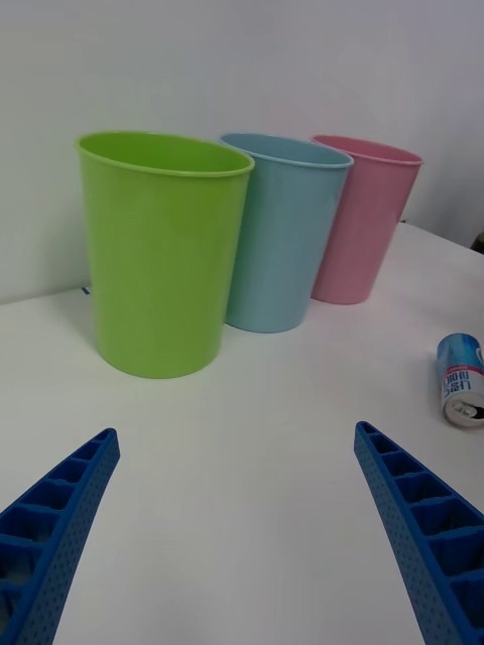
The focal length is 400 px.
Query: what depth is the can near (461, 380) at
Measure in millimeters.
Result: From the lens, the can near (461, 380) is about 441 millimeters away.
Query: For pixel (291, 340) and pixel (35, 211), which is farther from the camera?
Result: Between pixel (291, 340) and pixel (35, 211), the object deeper in the scene is pixel (291, 340).
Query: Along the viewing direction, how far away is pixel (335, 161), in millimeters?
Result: Pixel (335, 161) lies at roughly 494 millimeters from the camera.
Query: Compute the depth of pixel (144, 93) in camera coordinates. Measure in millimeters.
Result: The camera sees pixel (144, 93) at a depth of 456 millimeters.
